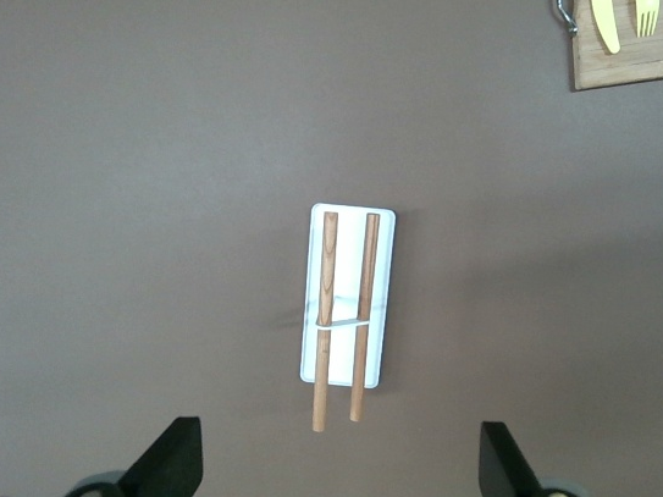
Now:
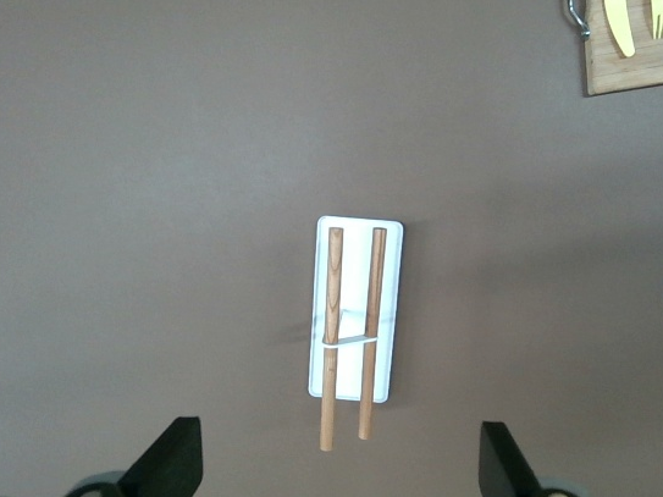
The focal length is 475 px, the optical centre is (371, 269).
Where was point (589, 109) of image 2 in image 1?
[576, 103]
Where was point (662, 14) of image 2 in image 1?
[646, 13]
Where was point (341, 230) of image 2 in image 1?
[335, 214]
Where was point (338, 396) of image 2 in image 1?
[331, 380]
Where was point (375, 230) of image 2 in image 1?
[369, 215]
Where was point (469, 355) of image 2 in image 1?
[458, 342]
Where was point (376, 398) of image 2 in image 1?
[367, 383]
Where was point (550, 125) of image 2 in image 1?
[538, 118]
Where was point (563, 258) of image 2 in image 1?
[550, 247]
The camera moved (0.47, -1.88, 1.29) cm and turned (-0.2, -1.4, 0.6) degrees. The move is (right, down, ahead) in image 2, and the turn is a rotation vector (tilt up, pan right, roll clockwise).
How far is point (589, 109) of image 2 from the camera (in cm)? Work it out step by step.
Same point in image 1: (576, 103)
Lens distortion: small
Without the rotation = (576, 103) rotated by (0.2, 1.4, -0.6) degrees = (588, 97)
Parallax in y = 97 - 109 = -12 px
Pixels from centre = 97 - 269 = -172 px
Depth = (focal length · move down - pixels from centre · move ahead) / parallax = (475 · (-1.88) - (-172) · 1.29) / (-12) = (-893 - (-221.88)) / (-12) = -671.12 / (-12) = 55.9 cm
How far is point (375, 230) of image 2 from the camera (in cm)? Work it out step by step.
Same point in image 1: (369, 215)
Lens distortion: small
Without the rotation = (369, 215) rotated by (0.2, 1.4, -0.6) degrees = (380, 213)
Parallax in y = 213 - 230 = -17 px
Pixels from centre = 213 - 269 = -56 px
Depth = (focal length · move down - pixels from centre · move ahead) / parallax = (475 · (-1.88) - (-56) · 1.29) / (-17) = (-893 - (-72.24)) / (-17) = -820.76 / (-17) = 48.3 cm
